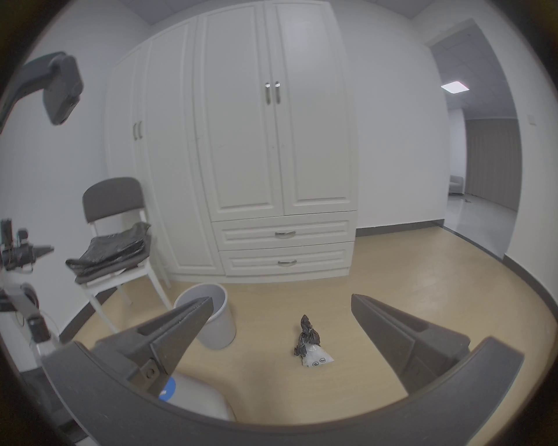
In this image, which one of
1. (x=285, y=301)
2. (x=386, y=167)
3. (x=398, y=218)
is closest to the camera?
(x=285, y=301)

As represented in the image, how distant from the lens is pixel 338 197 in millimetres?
732

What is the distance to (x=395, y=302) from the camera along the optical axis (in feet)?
2.074

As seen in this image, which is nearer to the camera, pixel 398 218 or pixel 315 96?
pixel 315 96

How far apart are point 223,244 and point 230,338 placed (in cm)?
49.0

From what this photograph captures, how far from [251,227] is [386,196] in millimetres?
1330

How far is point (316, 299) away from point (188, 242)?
0.817m

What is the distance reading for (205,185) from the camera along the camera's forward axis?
71.1cm

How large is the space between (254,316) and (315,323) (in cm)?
30.6

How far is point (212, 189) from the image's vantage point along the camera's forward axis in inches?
28.33

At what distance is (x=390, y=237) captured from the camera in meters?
1.317

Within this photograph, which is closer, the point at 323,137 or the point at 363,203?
the point at 323,137

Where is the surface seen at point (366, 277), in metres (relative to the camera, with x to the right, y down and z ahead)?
(0.576, 0.354, 0.870)

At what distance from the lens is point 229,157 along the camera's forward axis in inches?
26.21

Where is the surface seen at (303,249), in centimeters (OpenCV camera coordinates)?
(13.9, 14.8, 83.4)

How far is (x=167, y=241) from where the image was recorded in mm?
825

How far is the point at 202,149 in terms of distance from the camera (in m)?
0.647

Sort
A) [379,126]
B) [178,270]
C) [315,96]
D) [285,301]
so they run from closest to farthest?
[315,96] → [285,301] → [178,270] → [379,126]

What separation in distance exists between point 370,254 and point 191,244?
132.5 centimetres

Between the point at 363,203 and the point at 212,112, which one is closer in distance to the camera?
the point at 212,112

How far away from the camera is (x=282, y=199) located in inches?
29.08

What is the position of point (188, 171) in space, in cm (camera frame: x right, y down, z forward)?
(-46.7, -27.0, 68.2)

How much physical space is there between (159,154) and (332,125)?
908 mm
